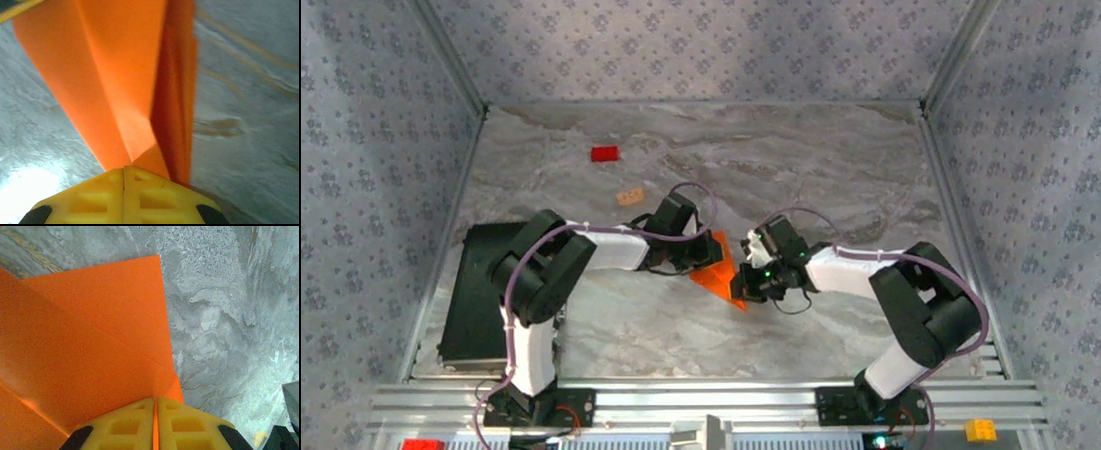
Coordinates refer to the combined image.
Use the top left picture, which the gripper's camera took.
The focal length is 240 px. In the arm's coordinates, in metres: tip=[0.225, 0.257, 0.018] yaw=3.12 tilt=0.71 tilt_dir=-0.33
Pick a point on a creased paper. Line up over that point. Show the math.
Creased paper: at (115, 60)
Where the gripper would land: (132, 173)
Error right in the image ≈ -0.004 m
Error up in the image ≈ 0.047 m
Image right, in the arm's axes = (cos(yaw), sin(yaw)) = (cos(3.12), sin(3.12)) = (-1.000, 0.022)
Image up, in the arm's axes = (-sin(yaw), cos(yaw)) = (-0.022, -1.000)
Move = error right × image right + error up × image up = -0.004 × (-1.000, 0.022) + 0.047 × (-0.022, -1.000) = (0.003, -0.047) m
New position = tip + move = (0.225, 0.257) + (0.003, -0.047) = (0.228, 0.210) m
Distance to move = √(0.003² + (-0.047)²) = 0.047 m
Lined up to begin with (within 0.02 m)? 0.047 ≥ 0.02, so no
